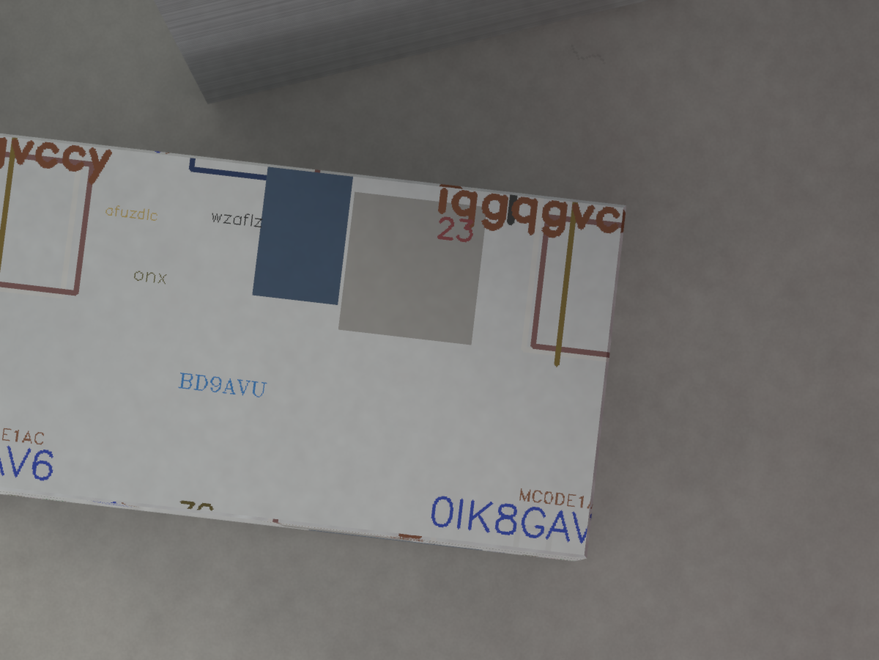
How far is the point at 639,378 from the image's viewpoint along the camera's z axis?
2.990 feet

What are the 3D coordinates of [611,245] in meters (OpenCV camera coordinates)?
(0.046, -0.023, 0.823)

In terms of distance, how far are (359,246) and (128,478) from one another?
0.284 ft

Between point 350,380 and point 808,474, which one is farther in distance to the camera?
point 808,474

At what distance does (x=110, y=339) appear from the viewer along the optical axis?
32.34 inches

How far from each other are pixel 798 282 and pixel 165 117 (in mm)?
194

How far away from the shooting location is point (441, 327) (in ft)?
2.69

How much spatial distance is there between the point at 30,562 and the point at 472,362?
0.548 feet

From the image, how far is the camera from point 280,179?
2.706ft

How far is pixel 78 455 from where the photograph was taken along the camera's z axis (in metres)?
0.82

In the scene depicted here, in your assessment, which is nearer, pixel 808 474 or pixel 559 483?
pixel 559 483

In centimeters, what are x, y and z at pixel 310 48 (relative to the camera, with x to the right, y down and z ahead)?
(-3.6, -7.9, 86.6)

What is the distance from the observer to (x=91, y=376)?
821mm

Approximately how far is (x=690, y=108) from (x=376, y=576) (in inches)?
6.56

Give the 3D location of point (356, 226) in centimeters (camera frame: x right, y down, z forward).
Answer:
(-2.2, -2.7, 82.3)

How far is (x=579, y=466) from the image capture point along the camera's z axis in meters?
0.82

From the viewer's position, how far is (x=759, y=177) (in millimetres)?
916

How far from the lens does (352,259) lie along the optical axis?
2.699ft

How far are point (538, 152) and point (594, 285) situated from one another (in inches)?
4.11

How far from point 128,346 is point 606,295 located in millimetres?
128
